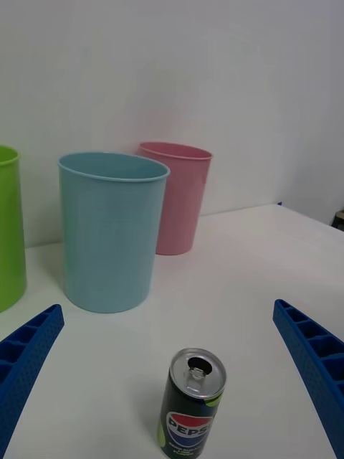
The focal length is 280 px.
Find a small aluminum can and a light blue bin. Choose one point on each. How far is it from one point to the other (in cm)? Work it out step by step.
Small aluminum can: pixel (192, 411), depth ≈ 24.1 cm
Light blue bin: pixel (110, 230), depth ≈ 38.4 cm
Offset across the image ≈ 18.6 cm
Depth offset = 38.4 - 24.1 = 14.3 cm
Distance = √(offset across the image² + depth offset²) = √(18.6² + 14.3²) = 23.5 cm
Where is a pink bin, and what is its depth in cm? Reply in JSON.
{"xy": [178, 195], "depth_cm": 57.6}
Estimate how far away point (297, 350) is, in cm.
11.9
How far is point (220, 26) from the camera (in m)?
0.62
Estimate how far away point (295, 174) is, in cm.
107.4
